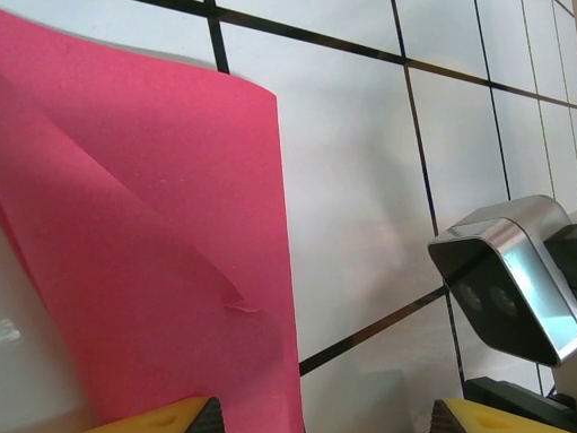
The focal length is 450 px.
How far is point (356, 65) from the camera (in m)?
0.163
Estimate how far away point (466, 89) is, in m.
0.238
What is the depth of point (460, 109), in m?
0.228
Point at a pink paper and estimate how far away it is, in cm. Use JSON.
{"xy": [128, 169], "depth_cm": 9.4}
